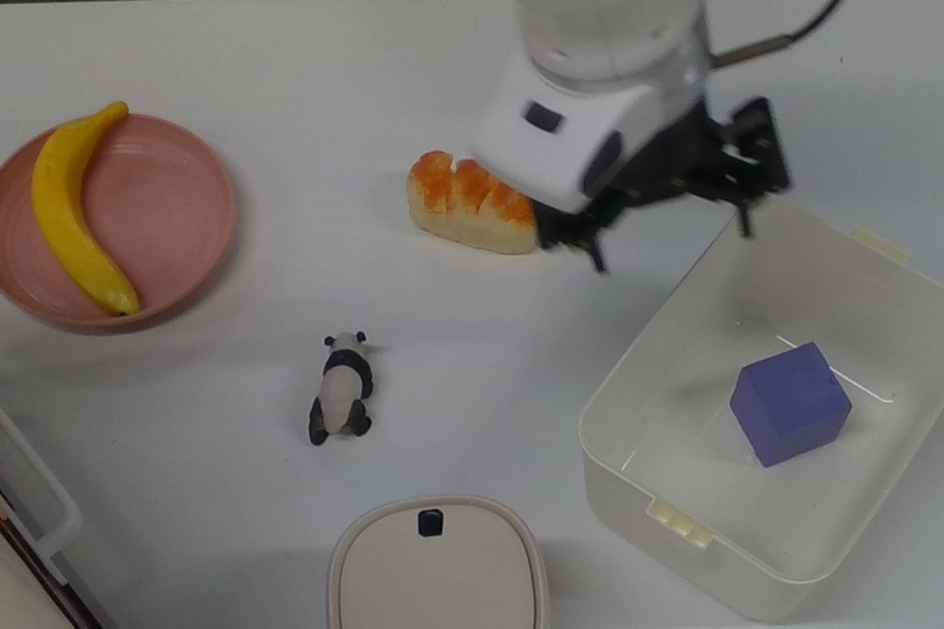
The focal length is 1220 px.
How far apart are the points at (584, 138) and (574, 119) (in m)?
0.010
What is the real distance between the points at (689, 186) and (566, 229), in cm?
8.4
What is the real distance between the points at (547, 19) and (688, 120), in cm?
11.1
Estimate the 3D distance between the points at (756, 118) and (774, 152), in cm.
2.2
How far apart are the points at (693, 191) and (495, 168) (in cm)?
14.9
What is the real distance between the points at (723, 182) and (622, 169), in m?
0.089
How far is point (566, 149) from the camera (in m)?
0.568
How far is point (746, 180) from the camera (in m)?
0.715
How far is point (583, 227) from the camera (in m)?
0.720
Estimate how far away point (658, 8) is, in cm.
53.5
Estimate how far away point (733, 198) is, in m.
0.712
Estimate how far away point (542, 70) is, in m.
0.572
